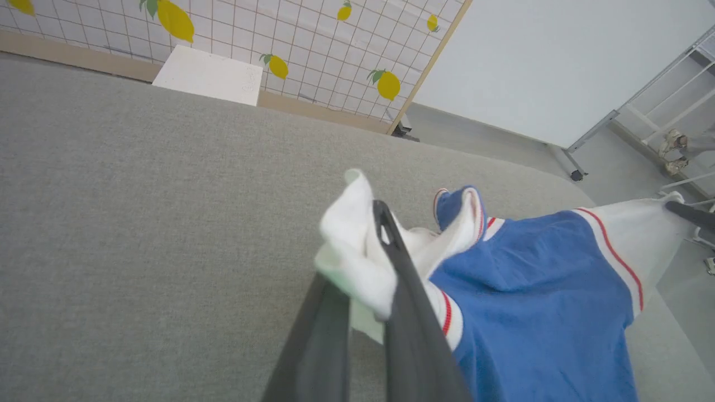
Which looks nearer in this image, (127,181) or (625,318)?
(127,181)

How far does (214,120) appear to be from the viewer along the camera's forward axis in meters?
0.300

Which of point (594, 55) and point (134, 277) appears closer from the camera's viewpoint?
point (134, 277)

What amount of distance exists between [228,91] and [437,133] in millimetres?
891

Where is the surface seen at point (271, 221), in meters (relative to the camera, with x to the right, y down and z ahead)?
(-0.075, 0.028, 0.243)

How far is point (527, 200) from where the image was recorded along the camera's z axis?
0.451 m

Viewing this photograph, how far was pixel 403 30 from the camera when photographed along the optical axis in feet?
2.444

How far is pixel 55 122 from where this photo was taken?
229mm

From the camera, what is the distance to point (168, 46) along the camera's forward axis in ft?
2.303

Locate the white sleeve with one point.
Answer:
[358,262]

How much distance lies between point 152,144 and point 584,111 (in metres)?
1.752

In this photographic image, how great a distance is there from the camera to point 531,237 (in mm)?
301

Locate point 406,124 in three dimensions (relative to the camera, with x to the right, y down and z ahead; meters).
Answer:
(0.190, -0.252, 1.032)

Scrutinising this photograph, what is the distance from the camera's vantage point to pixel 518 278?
0.875 ft

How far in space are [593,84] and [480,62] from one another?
62.2cm

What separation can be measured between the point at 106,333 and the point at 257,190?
0.477 ft

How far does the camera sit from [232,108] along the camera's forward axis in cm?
32.6

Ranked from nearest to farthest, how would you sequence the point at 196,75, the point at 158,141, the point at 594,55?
the point at 158,141 → the point at 196,75 → the point at 594,55
